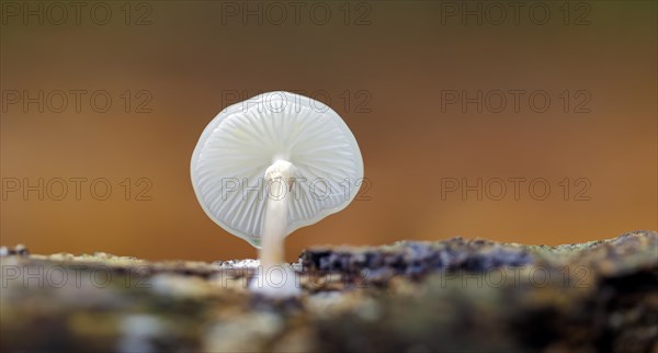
To pick up the mushroom stem at pixel (275, 213), how wide is it across?

0.4 cm

How wide is the white mushroom at pixel (274, 168) from the gripper's point of view?

3.0 cm

Tell me how far into the scene the white mushroom at pixel (274, 168) sits, measured from the camera.

13.7 cm

